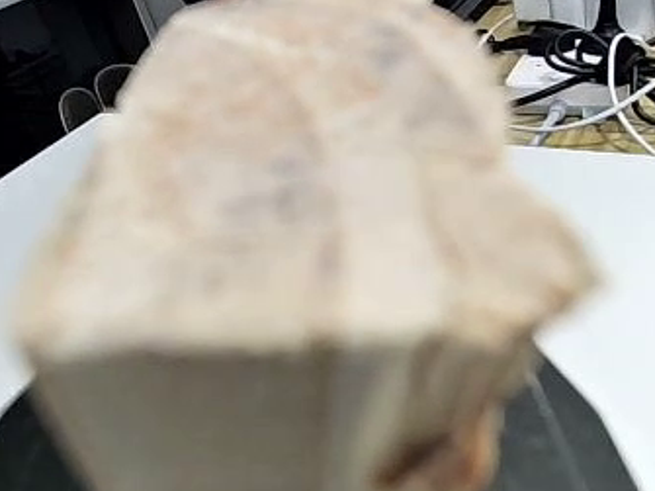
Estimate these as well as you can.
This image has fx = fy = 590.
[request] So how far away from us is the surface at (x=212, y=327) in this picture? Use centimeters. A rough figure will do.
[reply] 5 centimeters
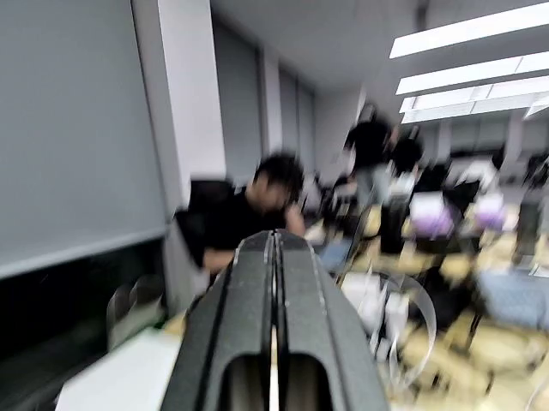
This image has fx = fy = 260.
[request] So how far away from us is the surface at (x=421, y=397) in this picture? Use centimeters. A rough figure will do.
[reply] 37 centimeters
